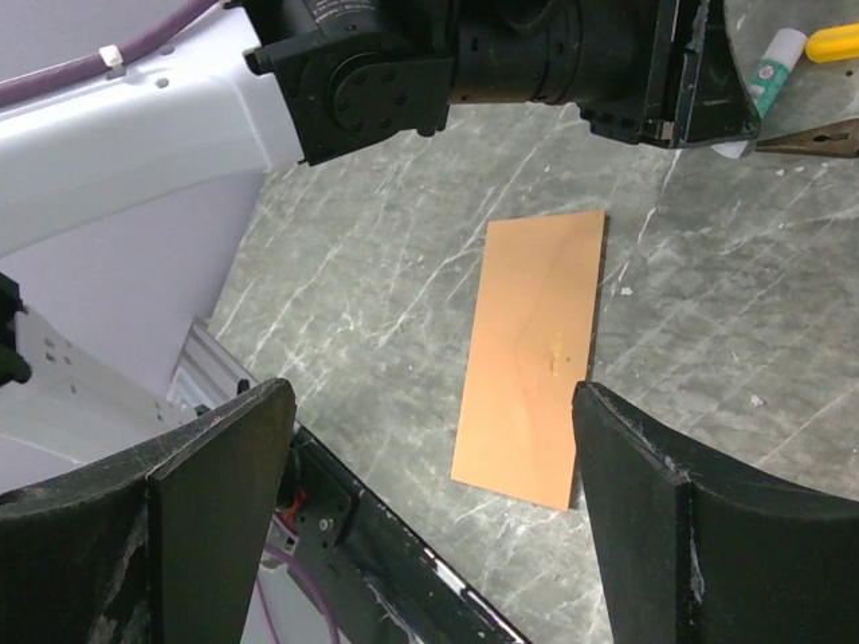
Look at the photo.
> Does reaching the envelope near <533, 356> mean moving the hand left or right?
Looks like right.
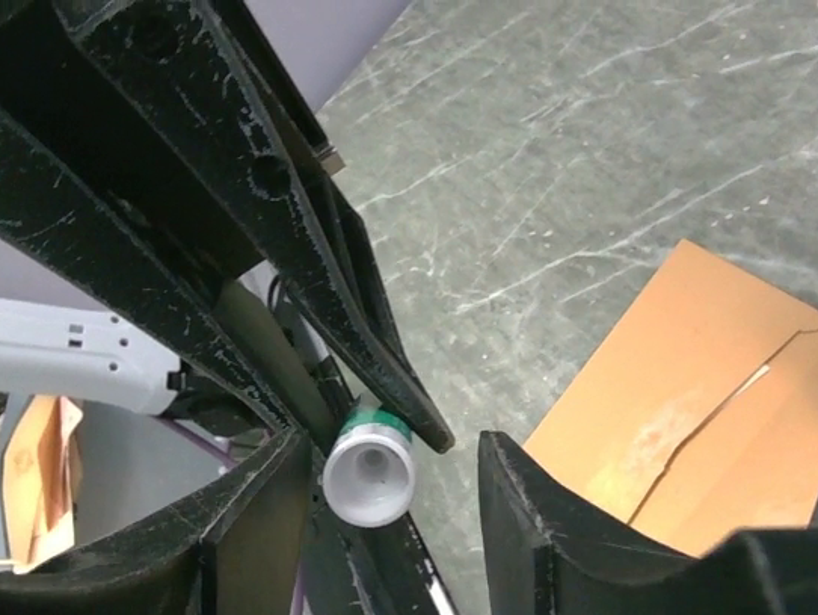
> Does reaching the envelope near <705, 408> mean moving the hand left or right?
Looks like right.
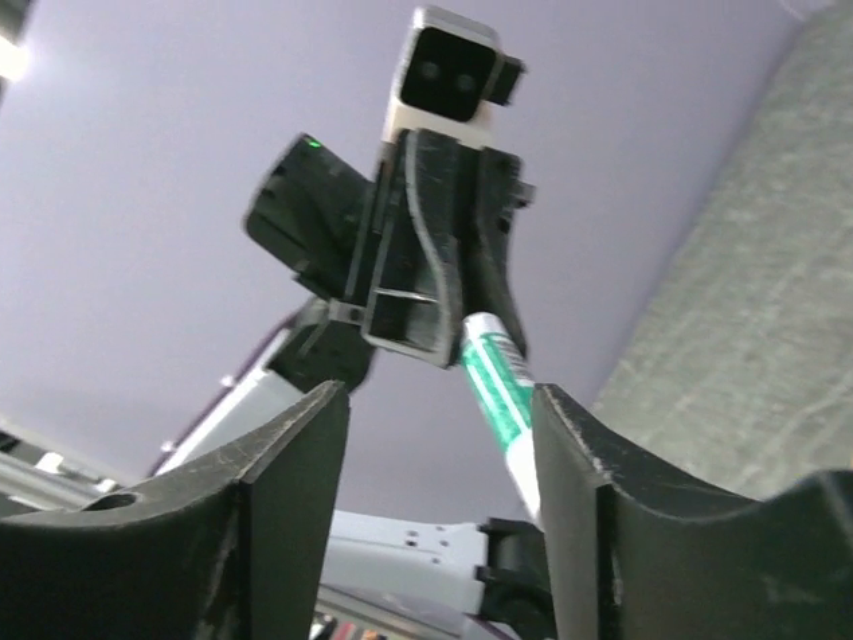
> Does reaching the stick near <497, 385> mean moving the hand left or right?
Looks like right.
